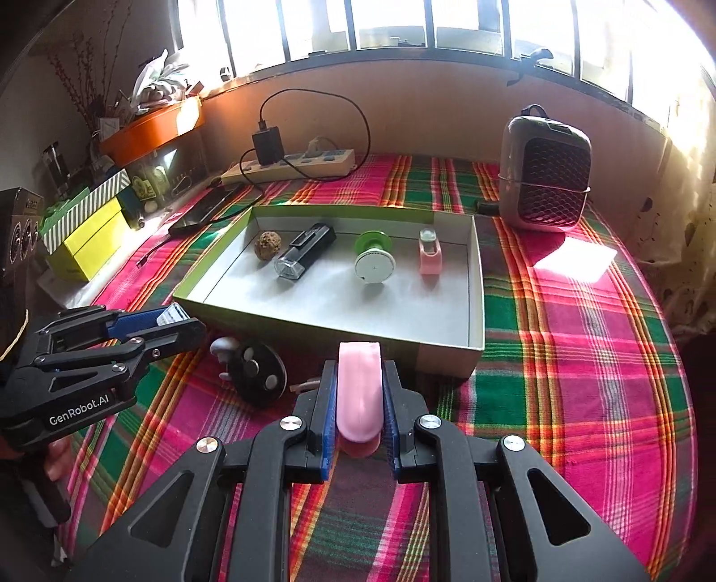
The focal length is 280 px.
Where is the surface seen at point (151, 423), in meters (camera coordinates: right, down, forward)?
(-0.163, 0.098, 0.157)

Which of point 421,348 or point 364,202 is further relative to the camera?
point 364,202

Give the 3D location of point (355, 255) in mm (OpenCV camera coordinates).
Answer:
(-1, -42, 261)

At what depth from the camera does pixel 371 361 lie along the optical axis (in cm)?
11.1

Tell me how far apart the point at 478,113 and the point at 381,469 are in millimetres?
531

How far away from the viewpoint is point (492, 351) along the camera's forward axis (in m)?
0.177

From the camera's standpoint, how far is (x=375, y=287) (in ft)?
0.756

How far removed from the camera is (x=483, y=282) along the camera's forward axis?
0.223m

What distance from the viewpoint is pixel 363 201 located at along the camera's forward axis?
34.5 centimetres

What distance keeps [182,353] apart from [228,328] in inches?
2.12

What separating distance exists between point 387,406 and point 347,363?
1.08 inches

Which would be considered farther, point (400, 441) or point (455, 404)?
point (455, 404)

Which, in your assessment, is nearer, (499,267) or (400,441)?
(400,441)

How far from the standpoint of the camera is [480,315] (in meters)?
0.160

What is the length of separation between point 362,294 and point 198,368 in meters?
0.148

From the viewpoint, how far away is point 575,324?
0.181m

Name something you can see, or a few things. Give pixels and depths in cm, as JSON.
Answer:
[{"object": "small heater", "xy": [543, 175], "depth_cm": 21.4}, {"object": "pink oblong case", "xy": [359, 384], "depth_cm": 10.4}, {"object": "black disc", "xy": [259, 371], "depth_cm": 16.4}]

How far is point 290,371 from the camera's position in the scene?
0.184 meters
